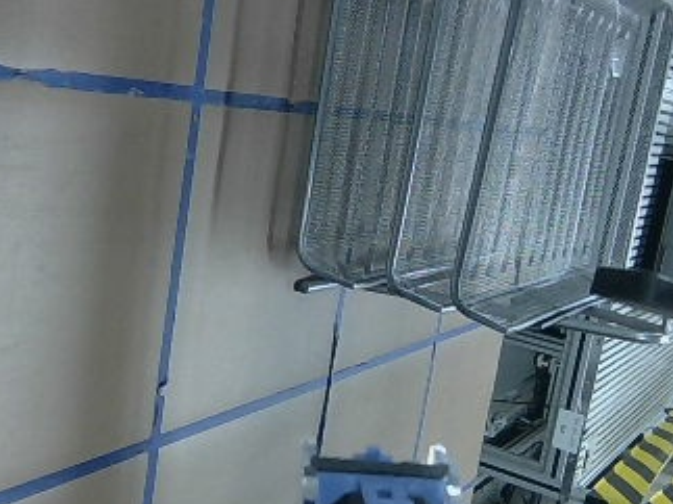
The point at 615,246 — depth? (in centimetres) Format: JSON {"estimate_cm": 95.0}
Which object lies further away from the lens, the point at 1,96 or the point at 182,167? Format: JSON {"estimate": "point at 182,167"}
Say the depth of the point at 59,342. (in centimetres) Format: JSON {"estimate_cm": 56.3}
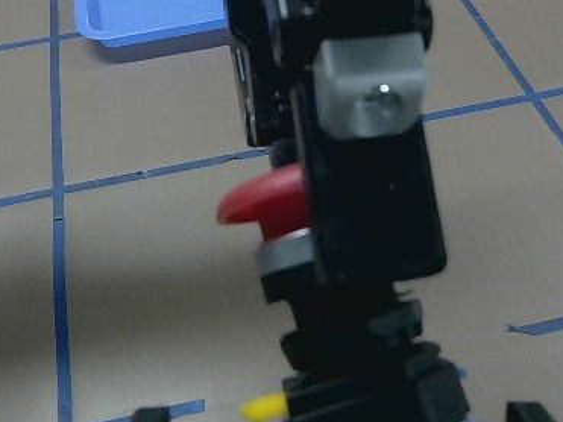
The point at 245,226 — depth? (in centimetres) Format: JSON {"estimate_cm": 62.4}
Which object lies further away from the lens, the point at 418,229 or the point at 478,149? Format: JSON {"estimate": "point at 478,149"}
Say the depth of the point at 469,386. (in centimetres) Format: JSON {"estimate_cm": 52.2}
